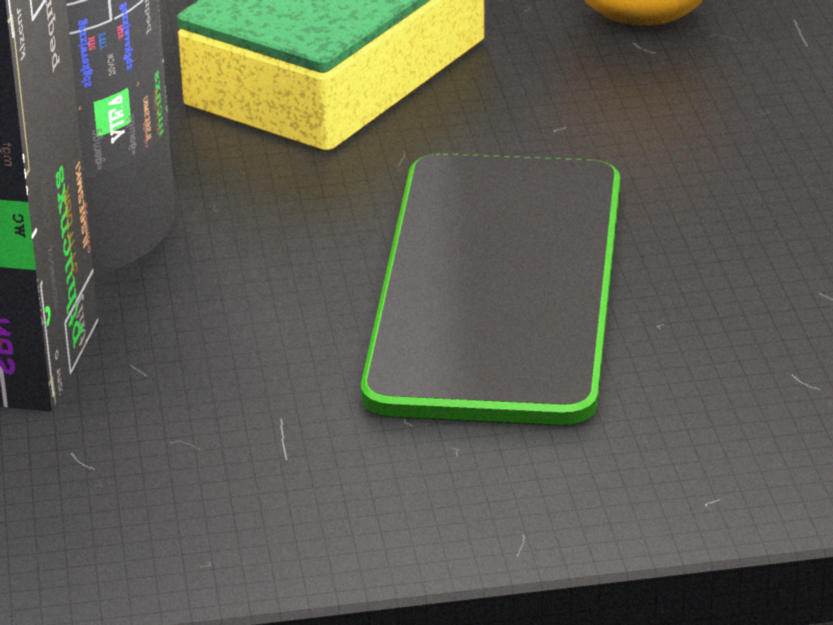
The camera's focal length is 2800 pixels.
[request] Give the depth of the phone near <495, 291> relative to the camera.
(1) 533 mm
(2) 966 mm
[reply] (2) 966 mm
[request] Pixel <304, 539> and pixel <303, 109>: which is further from the camera?
(1) pixel <304, 539>
(2) pixel <303, 109>
[reply] (2) pixel <303, 109>
[request] What's the depth of pixel <163, 19> in this frame?
(1) 1159 mm
(2) 533 mm
[reply] (1) 1159 mm
[request] Identify whichever of pixel <161, 561> and pixel <364, 272> lies farther from the camera.
(1) pixel <161, 561>
(2) pixel <364, 272>
[reply] (2) pixel <364, 272>
[request] Say whether pixel <203, 36> is located less than 1900 mm from the camera that shot this.
(1) Yes
(2) No
[reply] (1) Yes
[request] what depth is pixel <432, 378> at
(1) 2737 mm
(2) 1589 mm
(3) 923 mm
[reply] (3) 923 mm
